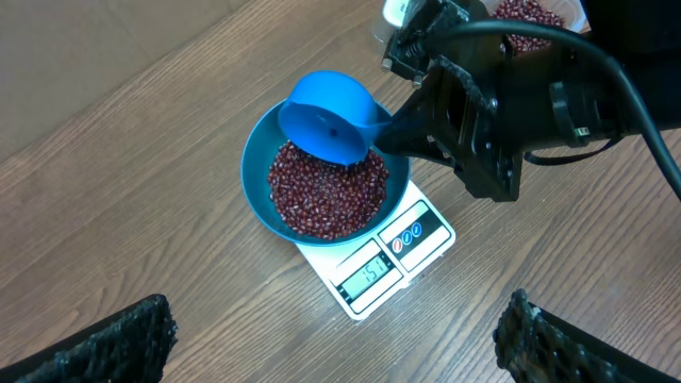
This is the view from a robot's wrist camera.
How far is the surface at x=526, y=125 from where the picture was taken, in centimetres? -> Approx. 18.5 cm.
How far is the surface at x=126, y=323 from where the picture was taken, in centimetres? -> Approx. 7.6 cm.
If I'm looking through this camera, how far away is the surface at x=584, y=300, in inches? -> Approx. 14.9 in.
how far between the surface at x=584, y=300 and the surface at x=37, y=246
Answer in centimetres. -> Approx. 66.6 cm.
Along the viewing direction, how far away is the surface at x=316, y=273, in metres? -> Approx. 0.407 m.
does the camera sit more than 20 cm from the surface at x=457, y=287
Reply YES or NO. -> YES.
